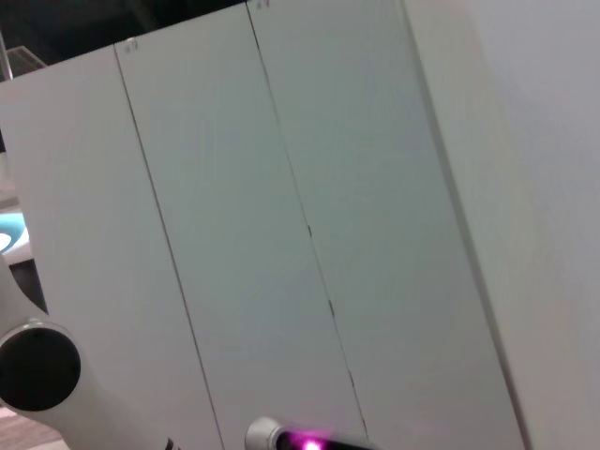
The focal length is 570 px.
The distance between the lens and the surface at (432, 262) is 1.23 m.
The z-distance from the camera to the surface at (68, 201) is 1.34 m.
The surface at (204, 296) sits 1.30 m from the camera.
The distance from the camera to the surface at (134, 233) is 1.32 m.
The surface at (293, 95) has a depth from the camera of 1.27 m.
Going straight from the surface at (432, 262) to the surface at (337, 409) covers 0.39 m.
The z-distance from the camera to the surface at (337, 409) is 1.27 m.
